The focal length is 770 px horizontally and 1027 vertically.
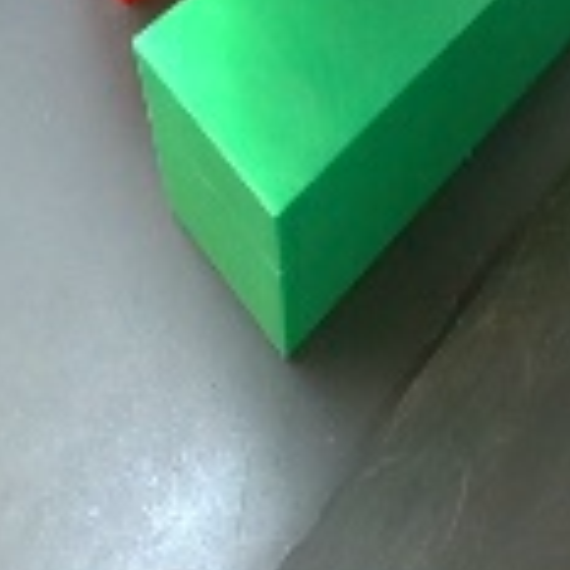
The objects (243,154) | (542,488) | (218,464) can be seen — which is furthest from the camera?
(218,464)

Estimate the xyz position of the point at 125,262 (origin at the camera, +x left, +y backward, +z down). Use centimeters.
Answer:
(3.1, -15.9, -0.4)

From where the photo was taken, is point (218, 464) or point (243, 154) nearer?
point (243, 154)

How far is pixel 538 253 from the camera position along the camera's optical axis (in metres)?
0.136

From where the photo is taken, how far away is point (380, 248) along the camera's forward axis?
15.3 cm

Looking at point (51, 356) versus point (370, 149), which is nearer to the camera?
point (370, 149)

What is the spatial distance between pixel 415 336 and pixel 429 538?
1.82 inches

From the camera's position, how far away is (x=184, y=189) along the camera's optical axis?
147 millimetres

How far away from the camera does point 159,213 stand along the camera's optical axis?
163 millimetres

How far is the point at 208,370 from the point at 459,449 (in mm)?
53

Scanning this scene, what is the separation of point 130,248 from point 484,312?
0.233 feet

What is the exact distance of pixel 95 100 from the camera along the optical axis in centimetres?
17.5

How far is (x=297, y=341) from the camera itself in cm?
14.8

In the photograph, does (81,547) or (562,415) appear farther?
(81,547)

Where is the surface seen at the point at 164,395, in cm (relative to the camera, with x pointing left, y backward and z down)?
(2.1, -14.8, 1.5)

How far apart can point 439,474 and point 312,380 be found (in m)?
0.038

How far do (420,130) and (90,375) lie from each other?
70mm

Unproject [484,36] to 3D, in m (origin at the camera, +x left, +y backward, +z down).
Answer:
(-0.037, -0.137, -0.035)

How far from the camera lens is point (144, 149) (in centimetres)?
16.9

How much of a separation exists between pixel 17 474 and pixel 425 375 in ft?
0.236

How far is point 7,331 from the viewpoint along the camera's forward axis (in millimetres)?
155

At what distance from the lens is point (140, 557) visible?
0.137 m

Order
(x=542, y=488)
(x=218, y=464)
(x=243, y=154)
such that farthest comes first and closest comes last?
(x=218, y=464) > (x=243, y=154) > (x=542, y=488)
